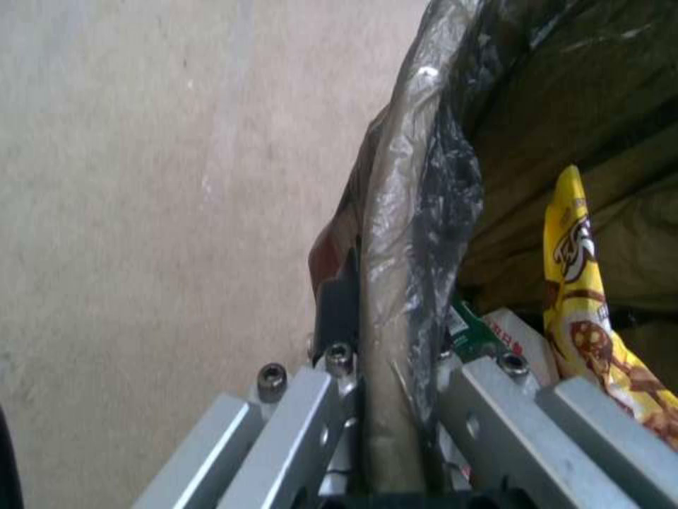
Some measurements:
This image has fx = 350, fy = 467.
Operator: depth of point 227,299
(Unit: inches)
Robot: ~19.5 in
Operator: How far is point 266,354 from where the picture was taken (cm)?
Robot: ~46.7 cm
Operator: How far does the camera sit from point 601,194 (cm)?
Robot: ~21.3 cm
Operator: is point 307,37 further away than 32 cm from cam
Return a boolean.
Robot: true
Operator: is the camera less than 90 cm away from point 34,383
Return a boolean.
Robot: true
